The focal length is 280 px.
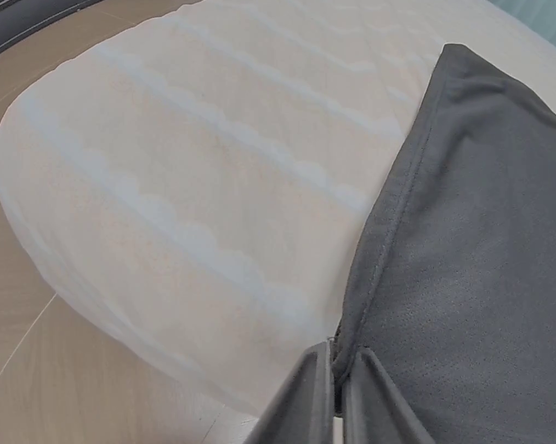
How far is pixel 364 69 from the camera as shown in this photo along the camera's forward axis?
0.25 m

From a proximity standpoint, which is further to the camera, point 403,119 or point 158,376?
point 158,376

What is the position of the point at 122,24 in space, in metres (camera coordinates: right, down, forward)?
(-0.730, -0.843, 1.043)

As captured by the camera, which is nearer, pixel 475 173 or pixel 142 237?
pixel 142 237

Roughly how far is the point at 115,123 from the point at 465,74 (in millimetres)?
339

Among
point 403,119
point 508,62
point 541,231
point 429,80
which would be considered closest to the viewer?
point 541,231

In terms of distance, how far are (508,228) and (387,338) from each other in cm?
12.5

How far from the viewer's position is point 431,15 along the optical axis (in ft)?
1.31

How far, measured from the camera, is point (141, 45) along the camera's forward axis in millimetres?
215

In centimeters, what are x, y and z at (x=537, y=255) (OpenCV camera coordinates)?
(18.0, 2.8, 14.7)

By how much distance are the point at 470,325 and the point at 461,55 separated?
333 millimetres

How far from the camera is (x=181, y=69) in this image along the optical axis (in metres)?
0.21

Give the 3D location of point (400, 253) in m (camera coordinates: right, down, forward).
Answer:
(0.065, 0.018, 0.144)

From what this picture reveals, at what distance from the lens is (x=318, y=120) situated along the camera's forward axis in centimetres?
20.1

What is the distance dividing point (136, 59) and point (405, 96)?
0.24 meters

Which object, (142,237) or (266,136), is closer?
(142,237)

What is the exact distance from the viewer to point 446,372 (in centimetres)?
11.5

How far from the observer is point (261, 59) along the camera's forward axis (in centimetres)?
23.1

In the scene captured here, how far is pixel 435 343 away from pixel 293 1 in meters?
0.40

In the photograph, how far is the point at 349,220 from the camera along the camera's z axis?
160 millimetres

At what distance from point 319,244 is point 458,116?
0.585ft

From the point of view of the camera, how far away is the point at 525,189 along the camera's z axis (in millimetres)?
177

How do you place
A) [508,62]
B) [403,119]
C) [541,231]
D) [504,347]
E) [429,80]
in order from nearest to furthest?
[504,347], [541,231], [403,119], [429,80], [508,62]
